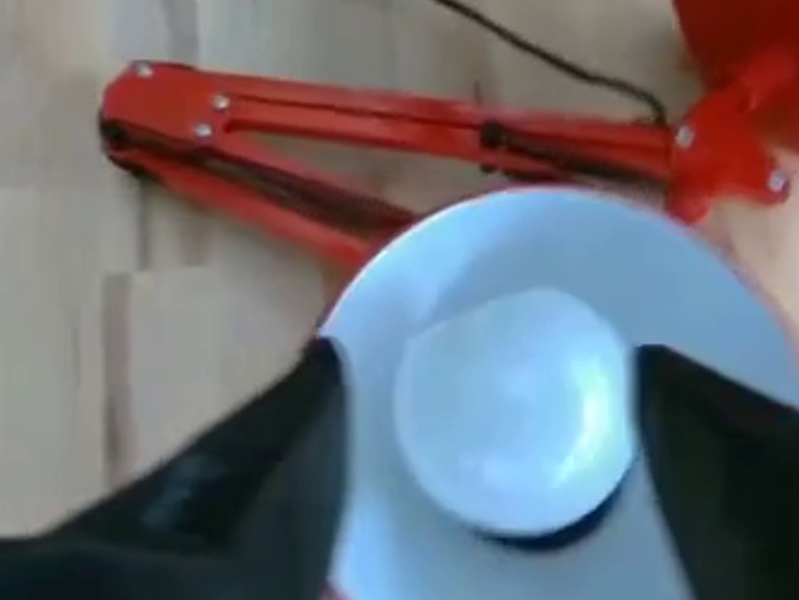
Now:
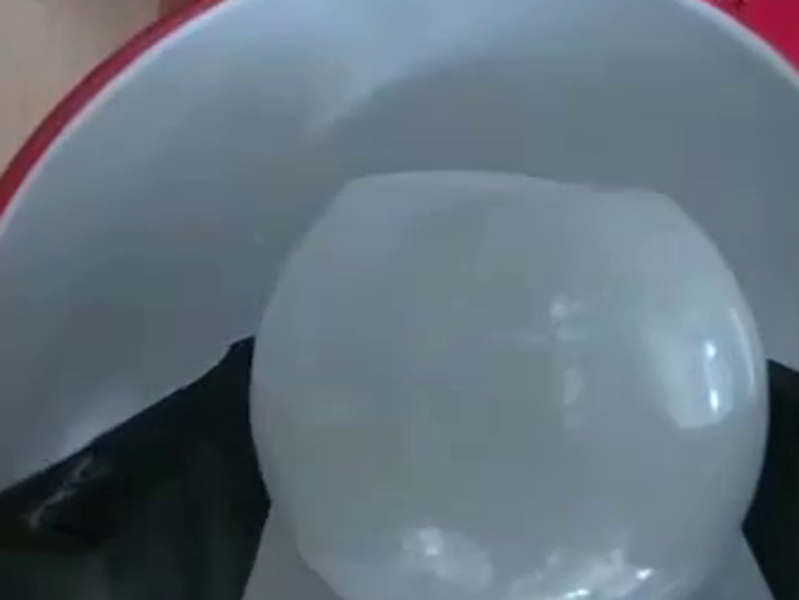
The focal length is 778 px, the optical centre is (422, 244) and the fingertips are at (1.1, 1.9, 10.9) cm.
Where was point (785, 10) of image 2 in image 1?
[701, 155]
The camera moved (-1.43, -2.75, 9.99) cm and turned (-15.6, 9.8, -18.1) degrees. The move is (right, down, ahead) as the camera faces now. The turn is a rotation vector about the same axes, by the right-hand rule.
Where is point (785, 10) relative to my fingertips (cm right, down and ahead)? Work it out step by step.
Same point in image 1: (701, 155)
Lens distortion: small
With the camera's turn undone = (701, 155) rotated by (15.6, -9.8, 18.1) degrees = (617, 15)
Shift in x = 617 - 785 = -168 px
Pixels from centre = 617 - 422 = 195 px
Depth = (focal length * move right - pixels from centre * move ahead) / shift = (778 * (-1.43) - 195 * 9.99) / (-168) = (-1112.54 - 1948.05) / (-168) = -3060.59 / (-168) = 18.2 cm
Right of the camera = (x - centre x) * depth / focal length = (785 - 422) * 18.2 / 778 = 8.5 cm
Down from the camera = (y - centre y) * depth / focal length = (10 - 244) * 18.2 / 778 = -5.5 cm
From the fingertips = (right, down, depth) - fingertips = (8.5, -5.5, 18.2) - (1.1, 1.9, 10.9) = (7.4, -7.4, 7.3) cm
Would the fingertips close on that exact spot? no
